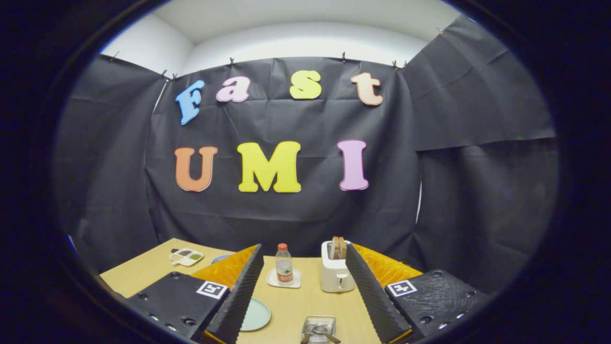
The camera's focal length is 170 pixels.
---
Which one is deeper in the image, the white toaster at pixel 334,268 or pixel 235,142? Pixel 235,142
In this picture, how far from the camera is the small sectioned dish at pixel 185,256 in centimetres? 56.6 centimetres
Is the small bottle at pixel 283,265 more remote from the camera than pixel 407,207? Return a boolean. False
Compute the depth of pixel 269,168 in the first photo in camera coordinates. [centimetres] 90.9 centimetres
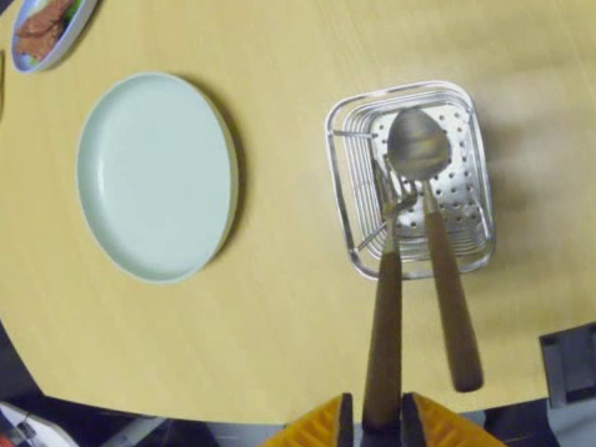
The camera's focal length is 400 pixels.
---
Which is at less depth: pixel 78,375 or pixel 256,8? Pixel 256,8
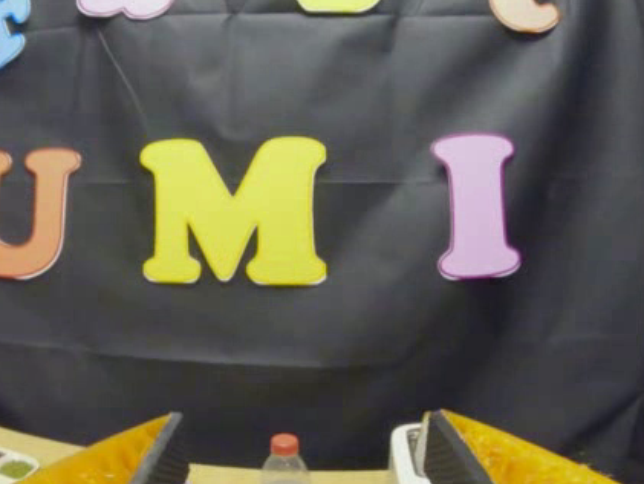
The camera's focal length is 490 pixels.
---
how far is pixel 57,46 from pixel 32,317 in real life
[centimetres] 68.1 centimetres
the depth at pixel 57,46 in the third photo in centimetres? 89.9 centimetres
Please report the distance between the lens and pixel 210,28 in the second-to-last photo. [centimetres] 31.6 centimetres
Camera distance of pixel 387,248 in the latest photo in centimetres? 90.0 centimetres
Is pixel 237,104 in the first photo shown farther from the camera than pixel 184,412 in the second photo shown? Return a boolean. True
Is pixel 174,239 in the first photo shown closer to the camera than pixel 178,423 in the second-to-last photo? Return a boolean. True
